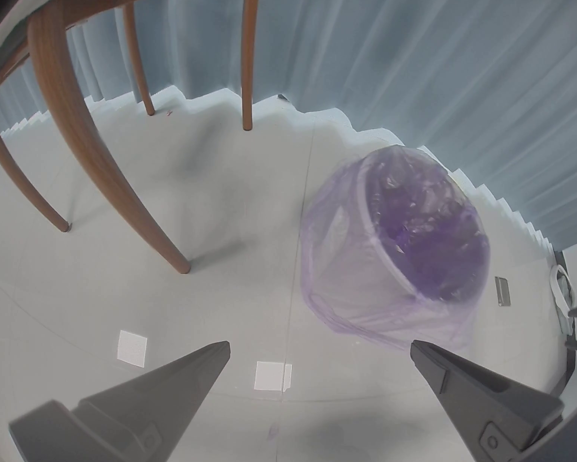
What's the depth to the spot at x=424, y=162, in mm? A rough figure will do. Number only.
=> 250
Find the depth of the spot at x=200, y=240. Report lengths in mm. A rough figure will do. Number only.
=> 382
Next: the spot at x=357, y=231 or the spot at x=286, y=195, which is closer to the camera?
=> spot at x=357, y=231
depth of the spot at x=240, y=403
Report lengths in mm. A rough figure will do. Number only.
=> 265
